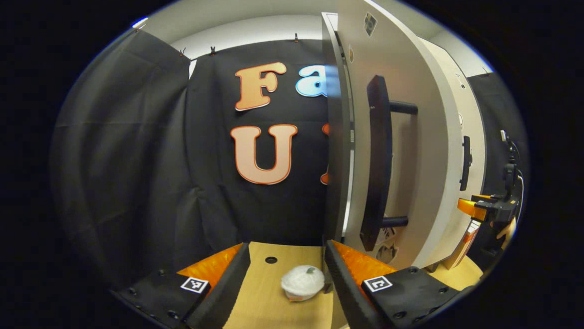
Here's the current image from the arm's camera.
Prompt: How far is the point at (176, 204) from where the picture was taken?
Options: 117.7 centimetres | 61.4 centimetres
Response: 61.4 centimetres

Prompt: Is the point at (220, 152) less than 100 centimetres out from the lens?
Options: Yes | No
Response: Yes

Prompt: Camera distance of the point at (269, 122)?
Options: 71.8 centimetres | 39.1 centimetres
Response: 71.8 centimetres

